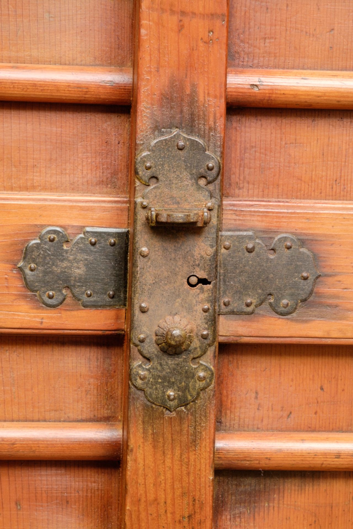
Edge to edge, how wide is the metal lock plate at (174, 270)?
=> about 7.5 centimeters
Edge to edge, how wide is the flower-shaped metal knob?
=> about 3.6 centimeters
what's the real distance the flower-shaped metal knob at (174, 335) to the metal lock plate at (174, 270)
=> about 6.0 centimeters
Check the length of the metal lock plate at (174, 270).
=> about 26.0 centimeters
